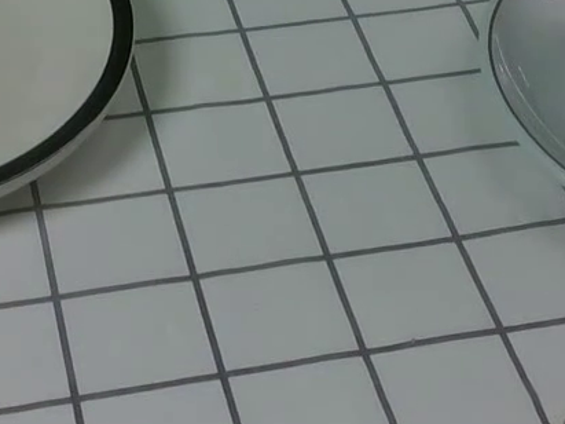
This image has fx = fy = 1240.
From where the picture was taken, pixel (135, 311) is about 407 mm away.
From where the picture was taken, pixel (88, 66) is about 457 mm away.
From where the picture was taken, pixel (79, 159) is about 448 mm away.
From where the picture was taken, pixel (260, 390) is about 393 mm away.
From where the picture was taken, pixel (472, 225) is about 449 mm away.
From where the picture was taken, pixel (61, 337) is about 397 mm away.
